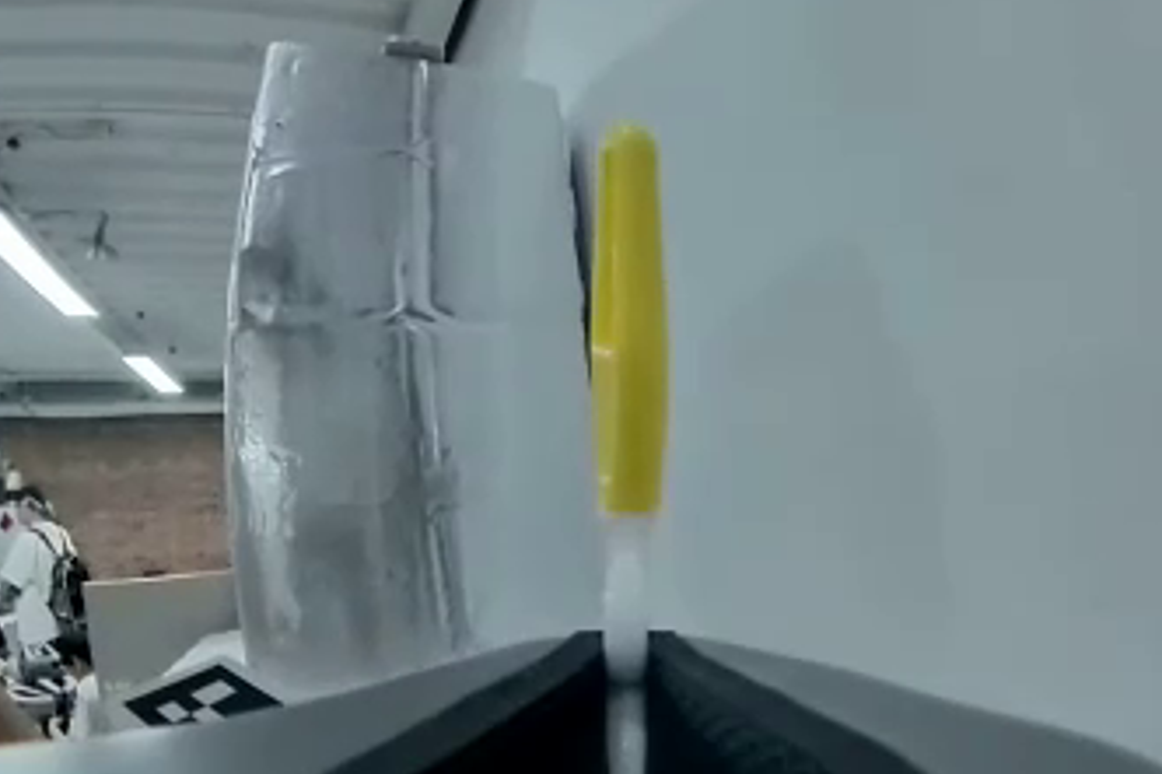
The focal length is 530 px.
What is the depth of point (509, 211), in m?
0.576
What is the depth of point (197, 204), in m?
2.076
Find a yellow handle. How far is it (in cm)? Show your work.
Location: (631, 257)
Endpoints: (630, 127), (630, 513)
Apparent span = 513 − 127 = 386 px
Actual span ≈ 8.8 cm
Depth = focal length × actual span / apparent span = 530 × 8.8 / 386 = 12.1 cm
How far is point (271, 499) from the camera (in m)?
0.399
